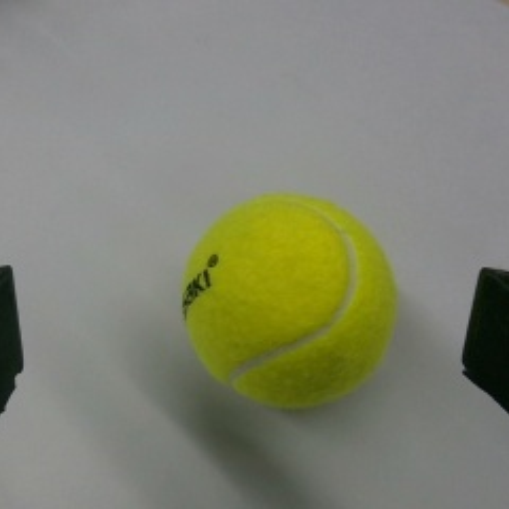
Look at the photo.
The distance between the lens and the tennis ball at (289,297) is 5 inches.
